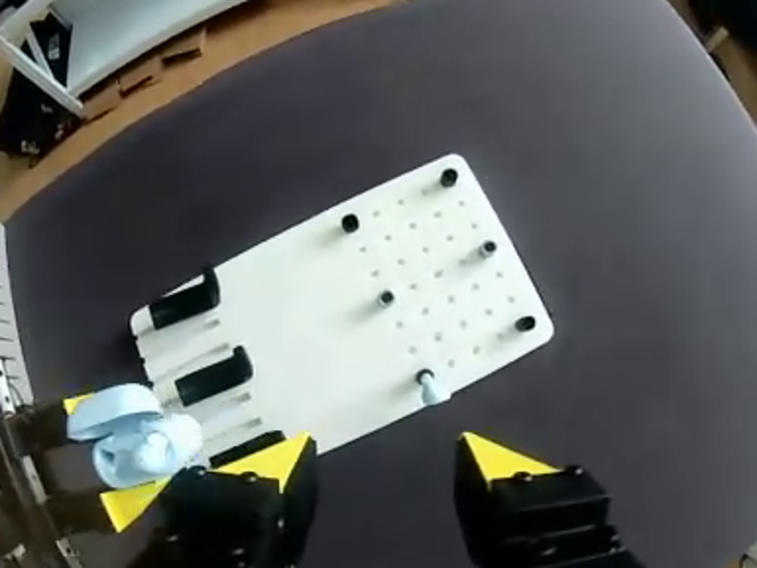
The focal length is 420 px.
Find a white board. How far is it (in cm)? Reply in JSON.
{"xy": [337, 358], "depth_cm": 28.8}
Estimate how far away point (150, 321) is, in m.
0.290
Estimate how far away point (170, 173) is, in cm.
31.9
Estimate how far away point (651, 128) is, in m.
0.323
